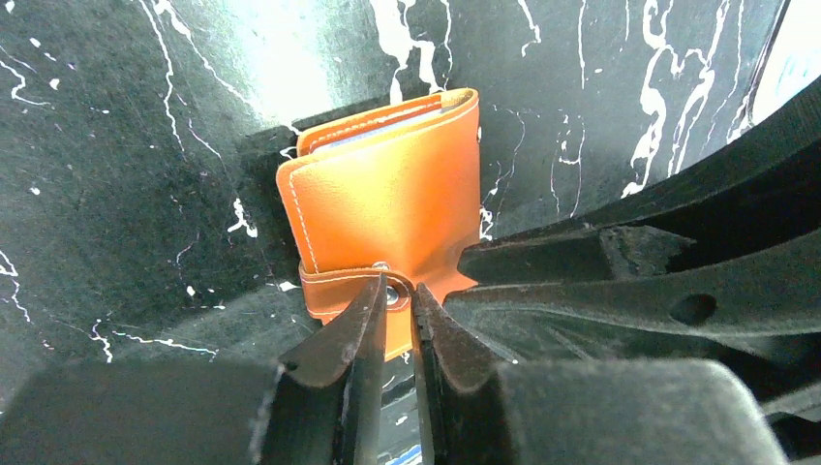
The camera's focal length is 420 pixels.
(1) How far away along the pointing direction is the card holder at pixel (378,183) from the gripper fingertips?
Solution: 0.8 in
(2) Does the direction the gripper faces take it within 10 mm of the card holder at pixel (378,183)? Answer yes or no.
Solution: No
